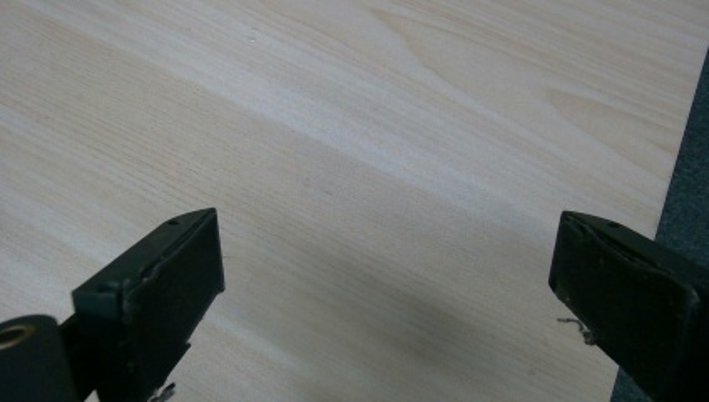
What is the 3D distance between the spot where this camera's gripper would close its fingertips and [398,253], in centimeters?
3.2

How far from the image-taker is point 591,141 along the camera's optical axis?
0.500 ft

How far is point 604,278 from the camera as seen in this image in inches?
2.89

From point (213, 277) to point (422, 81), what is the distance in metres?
0.119

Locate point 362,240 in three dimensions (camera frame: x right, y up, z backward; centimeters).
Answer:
(0.3, -1.5, -14.1)

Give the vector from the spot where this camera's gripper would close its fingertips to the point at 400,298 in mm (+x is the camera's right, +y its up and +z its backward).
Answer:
(8, -30, -23)

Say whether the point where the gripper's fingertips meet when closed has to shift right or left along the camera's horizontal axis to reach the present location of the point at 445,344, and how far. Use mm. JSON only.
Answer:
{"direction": "right", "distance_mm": 24}

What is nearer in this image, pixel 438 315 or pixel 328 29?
pixel 438 315

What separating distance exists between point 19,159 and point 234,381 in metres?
0.127

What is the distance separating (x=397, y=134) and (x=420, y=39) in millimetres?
49

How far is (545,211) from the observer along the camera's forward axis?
144mm

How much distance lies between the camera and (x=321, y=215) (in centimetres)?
14.3

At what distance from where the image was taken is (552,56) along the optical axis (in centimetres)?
16.3

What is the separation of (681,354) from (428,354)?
81 mm

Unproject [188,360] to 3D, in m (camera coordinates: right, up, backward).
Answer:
(-0.059, -0.057, -0.128)

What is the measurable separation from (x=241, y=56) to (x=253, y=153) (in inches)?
1.87

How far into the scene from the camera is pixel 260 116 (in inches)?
6.08

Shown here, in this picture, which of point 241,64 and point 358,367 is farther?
point 241,64

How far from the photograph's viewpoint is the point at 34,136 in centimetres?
15.2

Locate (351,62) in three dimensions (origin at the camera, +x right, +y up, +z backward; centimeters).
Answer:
(-0.1, 6.1, -16.2)

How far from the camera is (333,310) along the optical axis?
5.26 inches

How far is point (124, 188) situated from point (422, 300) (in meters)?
0.126

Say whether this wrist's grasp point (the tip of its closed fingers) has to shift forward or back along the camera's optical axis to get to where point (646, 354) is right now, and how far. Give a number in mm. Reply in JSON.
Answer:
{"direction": "back", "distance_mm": 48}

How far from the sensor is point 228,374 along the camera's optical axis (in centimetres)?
12.8

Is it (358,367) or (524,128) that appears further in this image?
(524,128)
